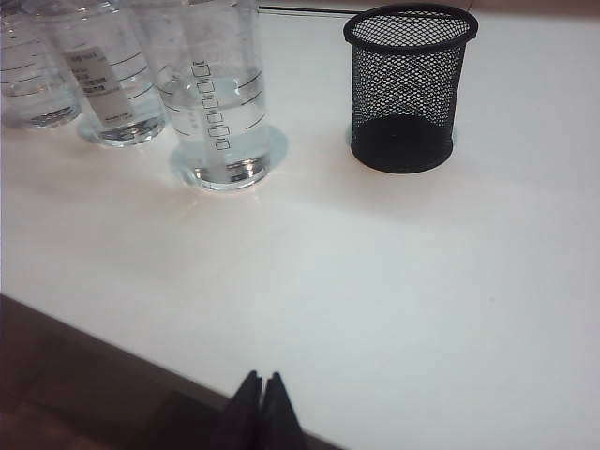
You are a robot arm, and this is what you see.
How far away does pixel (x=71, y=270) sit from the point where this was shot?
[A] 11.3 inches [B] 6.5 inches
A
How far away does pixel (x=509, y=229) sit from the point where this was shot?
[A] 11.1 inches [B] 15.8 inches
A
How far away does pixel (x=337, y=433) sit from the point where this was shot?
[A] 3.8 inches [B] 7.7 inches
B
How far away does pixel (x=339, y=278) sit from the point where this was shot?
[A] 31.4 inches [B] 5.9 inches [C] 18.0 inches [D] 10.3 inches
D
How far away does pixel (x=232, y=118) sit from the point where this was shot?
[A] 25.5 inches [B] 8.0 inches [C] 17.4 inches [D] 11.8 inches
D
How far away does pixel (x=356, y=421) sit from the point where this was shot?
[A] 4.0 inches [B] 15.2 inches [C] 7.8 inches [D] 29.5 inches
C
